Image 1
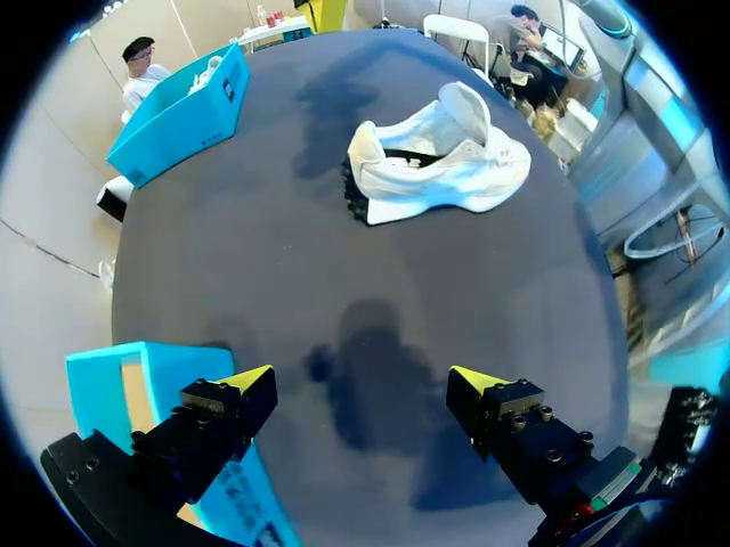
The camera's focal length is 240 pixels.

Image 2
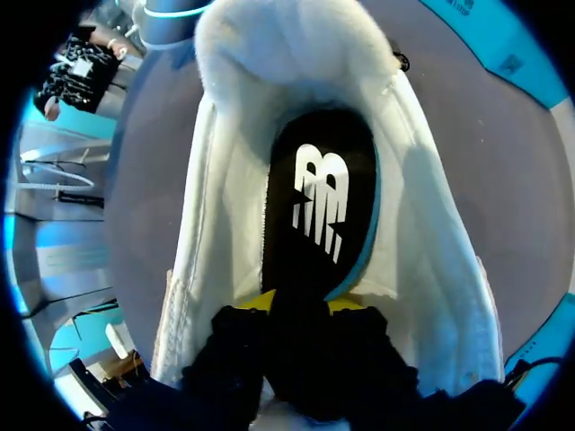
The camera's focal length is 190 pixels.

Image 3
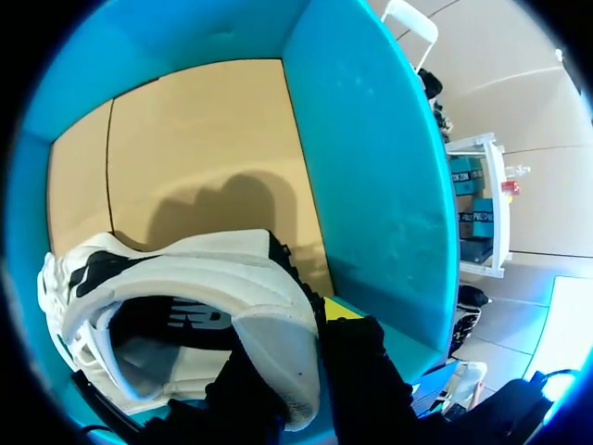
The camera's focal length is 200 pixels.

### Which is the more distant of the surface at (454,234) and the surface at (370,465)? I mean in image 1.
the surface at (454,234)

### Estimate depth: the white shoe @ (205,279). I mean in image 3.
roughly 6.7 cm

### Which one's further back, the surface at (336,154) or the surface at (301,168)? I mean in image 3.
the surface at (301,168)

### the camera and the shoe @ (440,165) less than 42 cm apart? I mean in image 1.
yes

